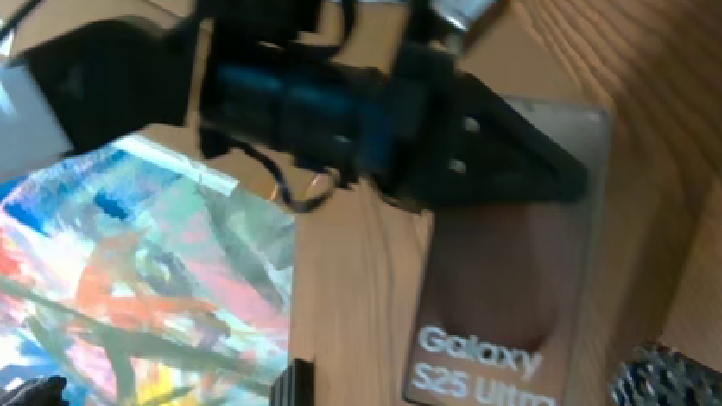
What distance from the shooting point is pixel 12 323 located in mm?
1084

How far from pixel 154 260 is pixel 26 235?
0.754 ft

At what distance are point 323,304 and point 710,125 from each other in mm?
443

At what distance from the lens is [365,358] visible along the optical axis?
1.673 ft

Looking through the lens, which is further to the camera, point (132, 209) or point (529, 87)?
point (132, 209)

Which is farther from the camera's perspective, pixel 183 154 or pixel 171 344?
pixel 171 344

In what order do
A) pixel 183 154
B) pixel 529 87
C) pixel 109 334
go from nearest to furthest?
pixel 529 87 < pixel 183 154 < pixel 109 334

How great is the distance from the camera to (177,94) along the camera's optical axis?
27.2 cm

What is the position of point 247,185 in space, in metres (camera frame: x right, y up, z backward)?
(-0.186, 0.028, -0.909)

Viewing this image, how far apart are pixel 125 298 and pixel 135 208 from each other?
221 mm

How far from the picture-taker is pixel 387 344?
48.7cm

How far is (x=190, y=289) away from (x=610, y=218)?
2.875ft

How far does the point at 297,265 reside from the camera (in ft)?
2.598

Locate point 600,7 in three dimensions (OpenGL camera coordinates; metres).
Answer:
(0.177, 0.145, -0.427)

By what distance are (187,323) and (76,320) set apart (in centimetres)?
22.2

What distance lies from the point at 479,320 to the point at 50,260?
962 mm

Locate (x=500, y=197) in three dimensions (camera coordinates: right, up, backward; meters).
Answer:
(0.065, 0.002, -0.269)

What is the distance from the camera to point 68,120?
0.262 meters

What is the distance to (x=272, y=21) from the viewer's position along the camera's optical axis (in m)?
0.278

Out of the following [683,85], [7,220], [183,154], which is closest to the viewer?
[683,85]

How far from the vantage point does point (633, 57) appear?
37.4cm

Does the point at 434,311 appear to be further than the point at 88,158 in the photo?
No

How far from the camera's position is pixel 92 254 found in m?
0.998
